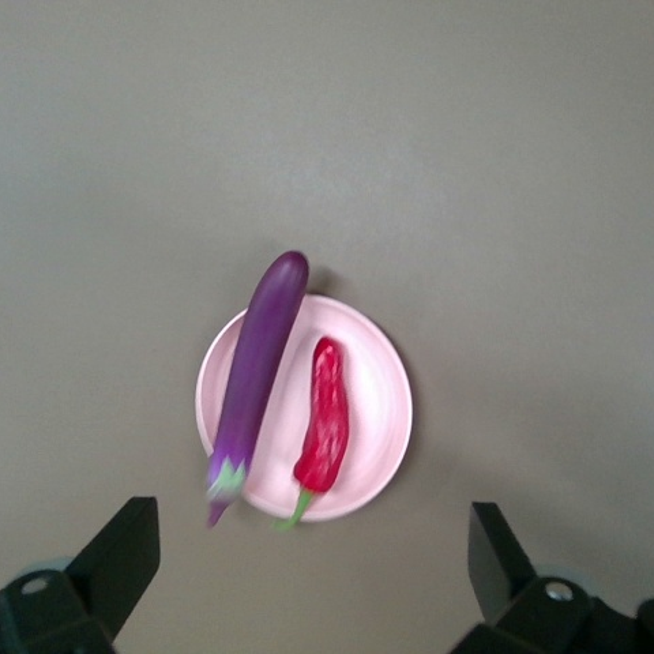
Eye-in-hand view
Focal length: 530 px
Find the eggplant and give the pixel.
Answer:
(260, 374)
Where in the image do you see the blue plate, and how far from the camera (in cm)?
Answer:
I don't see the blue plate anywhere in the frame.
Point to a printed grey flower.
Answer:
I can't answer that: there isn't a printed grey flower in the photo.
